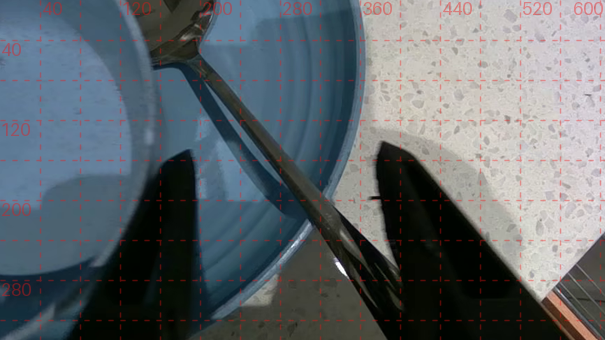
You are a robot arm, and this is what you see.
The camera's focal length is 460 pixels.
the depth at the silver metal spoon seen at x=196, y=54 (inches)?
6.2
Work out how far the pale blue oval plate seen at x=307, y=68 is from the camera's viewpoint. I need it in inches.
6.4
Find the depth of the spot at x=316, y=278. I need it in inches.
6.5
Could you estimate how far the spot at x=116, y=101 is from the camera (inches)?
6.0
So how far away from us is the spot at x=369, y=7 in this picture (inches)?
7.3
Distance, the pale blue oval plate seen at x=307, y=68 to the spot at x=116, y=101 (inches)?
2.7
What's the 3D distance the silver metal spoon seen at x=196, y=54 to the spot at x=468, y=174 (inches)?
4.3
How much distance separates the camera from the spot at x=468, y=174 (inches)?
7.0
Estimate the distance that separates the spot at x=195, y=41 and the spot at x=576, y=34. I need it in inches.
6.0
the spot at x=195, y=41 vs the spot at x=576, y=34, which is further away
spot at x=576, y=34
